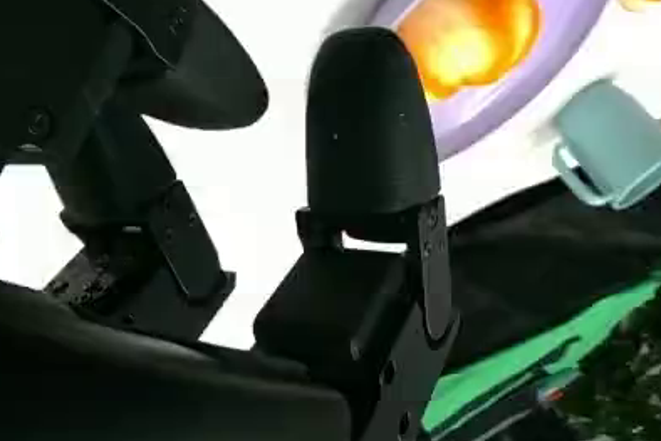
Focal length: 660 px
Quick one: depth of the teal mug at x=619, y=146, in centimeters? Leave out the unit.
55.2
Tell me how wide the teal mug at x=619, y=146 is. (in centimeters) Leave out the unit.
11.2
